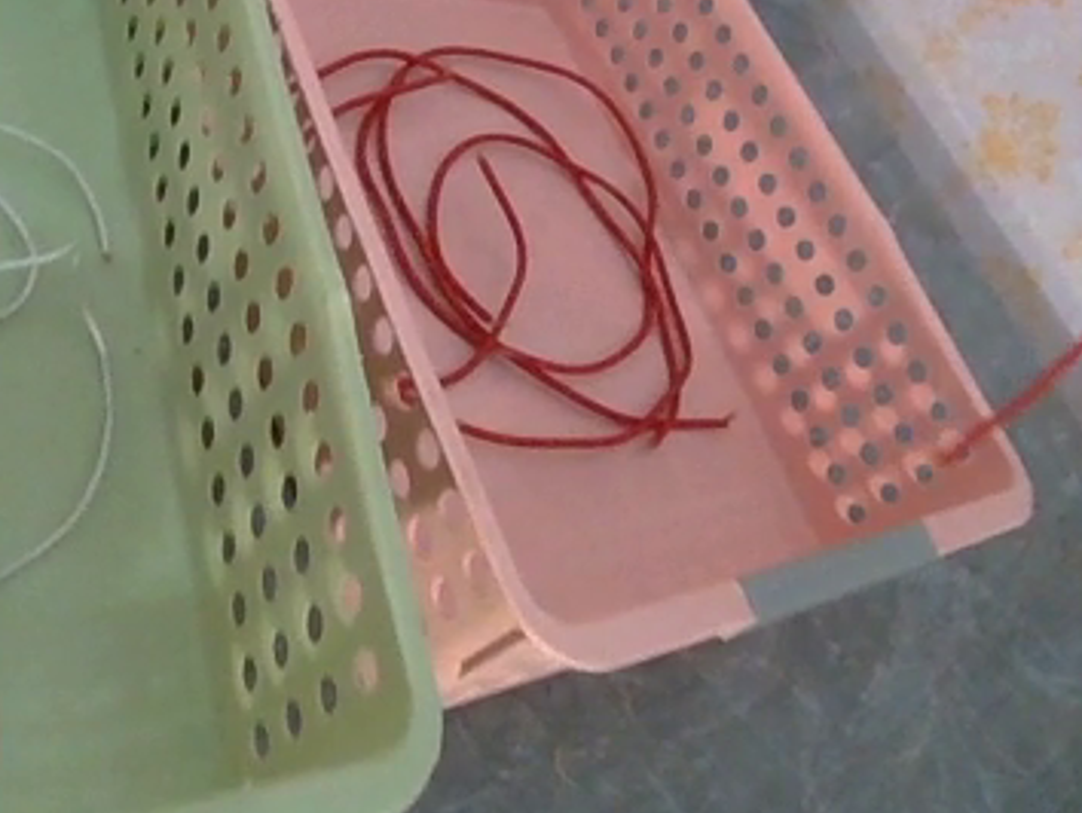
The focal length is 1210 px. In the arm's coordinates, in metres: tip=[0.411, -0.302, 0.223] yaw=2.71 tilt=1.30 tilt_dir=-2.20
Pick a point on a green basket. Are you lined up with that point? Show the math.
Green basket: at (246, 267)
Going straight down, the gripper lands: below the picture
Gap right in the picture: about 0.005 m
Gap up in the picture: about 0.162 m
Picture right, in the arm's axes = (cos(yaw), sin(yaw)) = (cos(2.71), sin(2.71)) = (-0.908, 0.418)
Picture up, in the arm's axes = (-sin(yaw), cos(yaw)) = (-0.418, -0.908)
Move = gap right * picture right + gap up * picture up = 0.005 * (-0.908, 0.418) + 0.162 * (-0.418, -0.908) = (-0.072, -0.145) m
Target = tip + move = (0.411, -0.302) + (-0.072, -0.145) = (0.339, -0.447) m
Distance to move = sqrt((-0.072)^2 + (-0.145)^2) = 0.162 m
Lined up (within 0.02 m)? 0.162 >= 0.02, so no
